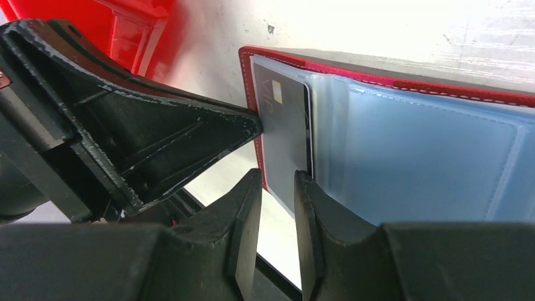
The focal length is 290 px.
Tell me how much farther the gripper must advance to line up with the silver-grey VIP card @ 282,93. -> 3.1 cm
